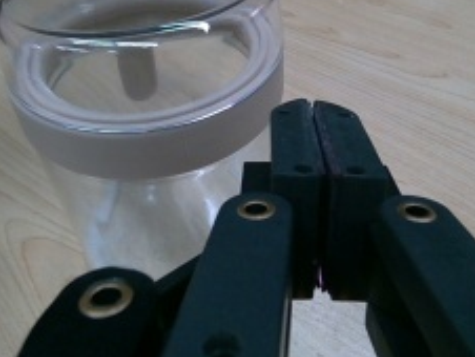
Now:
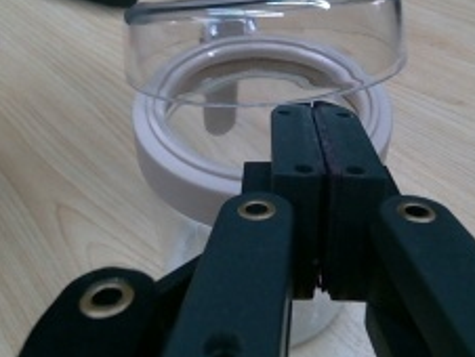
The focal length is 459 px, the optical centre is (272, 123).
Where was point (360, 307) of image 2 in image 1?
hidden
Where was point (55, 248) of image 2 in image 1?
out of view
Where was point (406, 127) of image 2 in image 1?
[341, 82]
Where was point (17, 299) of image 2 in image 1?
out of view
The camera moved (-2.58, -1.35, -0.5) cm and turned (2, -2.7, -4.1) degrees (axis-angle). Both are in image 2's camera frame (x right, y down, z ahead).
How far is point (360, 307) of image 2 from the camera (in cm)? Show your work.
In image 1: hidden, so can't triangulate
Estimated depth ≈ 18.7 cm
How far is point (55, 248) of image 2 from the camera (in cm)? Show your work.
In image 1: out of view, so can't triangulate
Estimated depth ≈ 20.5 cm
